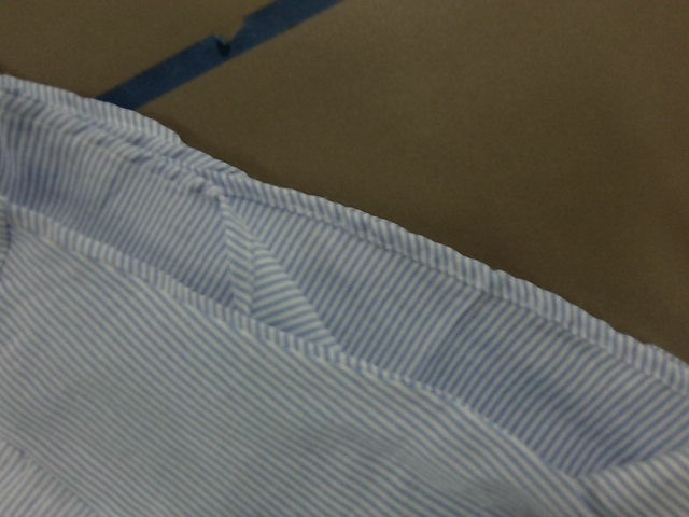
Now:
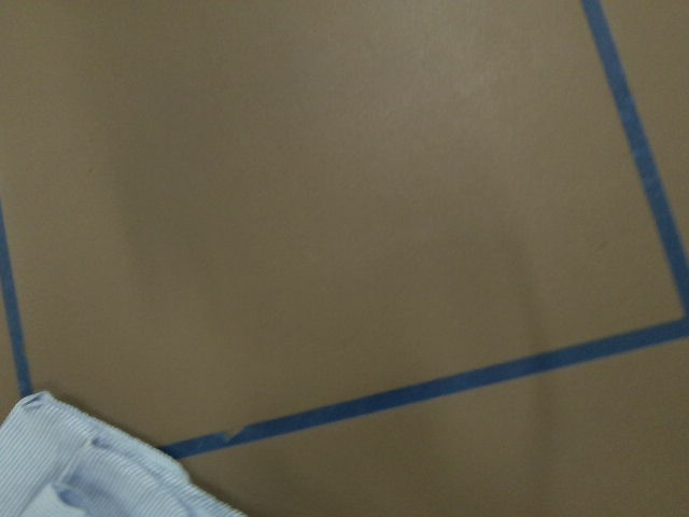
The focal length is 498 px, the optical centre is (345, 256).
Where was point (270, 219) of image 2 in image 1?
out of view
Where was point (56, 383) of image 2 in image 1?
out of view
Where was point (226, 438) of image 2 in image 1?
[219, 46]
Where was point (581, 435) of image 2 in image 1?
out of view
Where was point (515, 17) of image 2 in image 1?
out of view
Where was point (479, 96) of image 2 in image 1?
out of view
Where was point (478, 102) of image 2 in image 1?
out of view
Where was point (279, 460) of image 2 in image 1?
[320, 58]
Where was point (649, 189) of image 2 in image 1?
out of view
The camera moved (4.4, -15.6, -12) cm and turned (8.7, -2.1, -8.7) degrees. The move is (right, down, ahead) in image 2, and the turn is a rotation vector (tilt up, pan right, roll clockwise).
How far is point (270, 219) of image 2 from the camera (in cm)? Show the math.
In image 1: out of view, so can't triangulate
Depth by eye ~ 30.2 cm
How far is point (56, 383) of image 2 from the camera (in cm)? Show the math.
In image 1: out of view, so can't triangulate
Depth by eye ~ 31.5 cm
